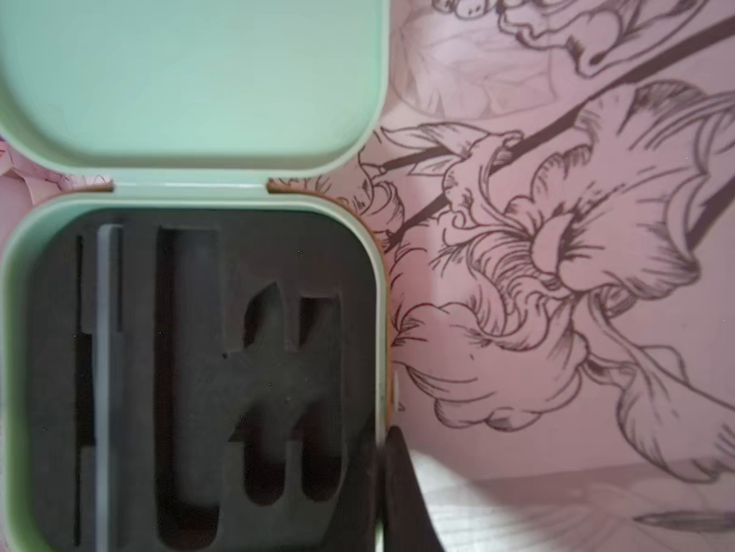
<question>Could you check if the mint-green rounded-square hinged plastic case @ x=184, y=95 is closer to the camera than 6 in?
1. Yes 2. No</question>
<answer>1. Yes</answer>
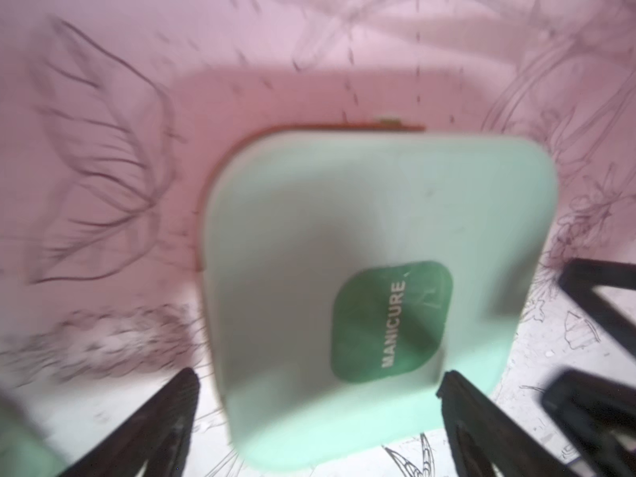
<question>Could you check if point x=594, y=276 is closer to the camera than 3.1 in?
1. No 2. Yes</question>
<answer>1. No</answer>
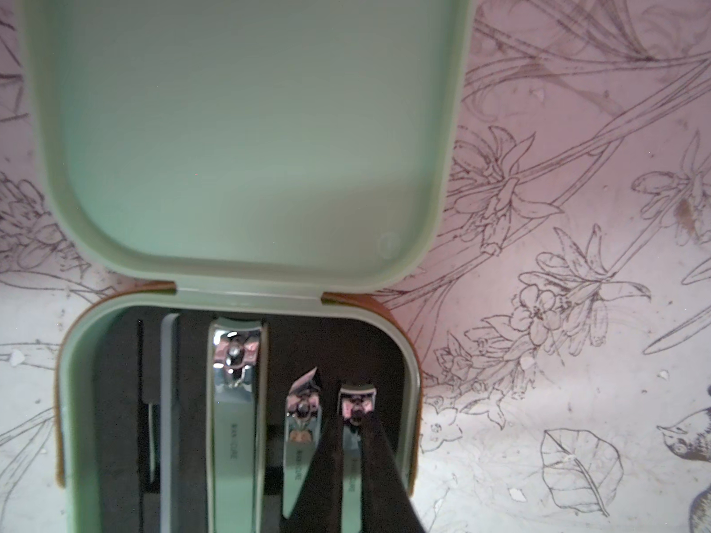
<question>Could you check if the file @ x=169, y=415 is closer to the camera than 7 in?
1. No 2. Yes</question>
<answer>2. Yes</answer>
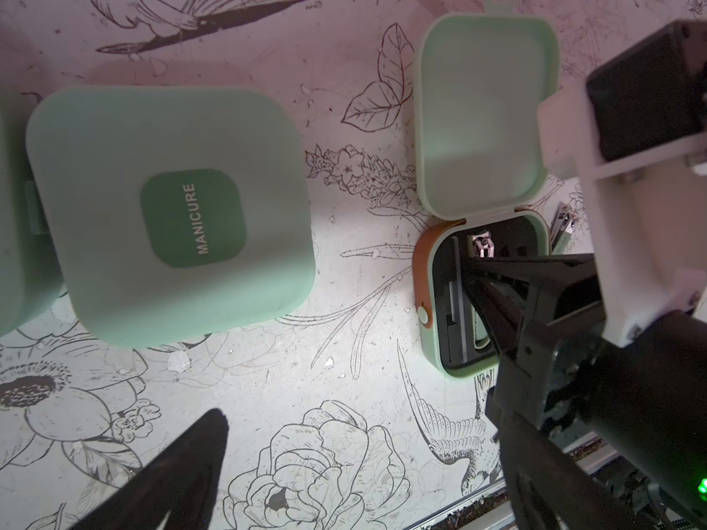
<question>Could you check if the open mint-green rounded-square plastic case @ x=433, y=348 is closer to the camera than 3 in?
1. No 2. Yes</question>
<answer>1. No</answer>
